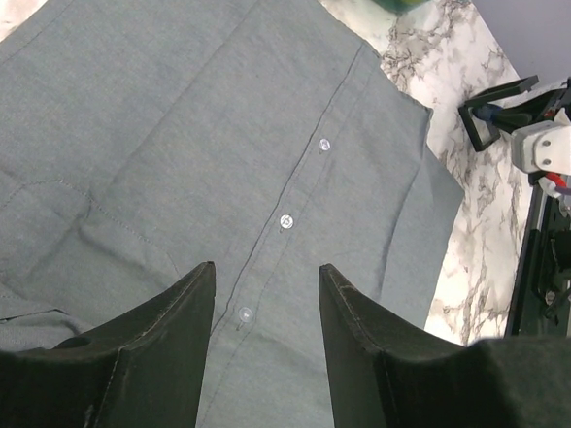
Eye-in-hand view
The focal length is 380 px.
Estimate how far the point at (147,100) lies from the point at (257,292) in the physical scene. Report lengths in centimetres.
Close to 16.5 cm.
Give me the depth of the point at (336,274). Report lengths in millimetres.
The camera is 128 mm from the point at (336,274).
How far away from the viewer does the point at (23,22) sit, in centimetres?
It's roughly 23.9 cm from the lens.
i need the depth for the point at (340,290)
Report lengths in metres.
About 0.111 m.
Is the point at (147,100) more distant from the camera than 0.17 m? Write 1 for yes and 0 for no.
1
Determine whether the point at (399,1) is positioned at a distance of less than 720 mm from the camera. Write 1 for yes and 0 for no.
1
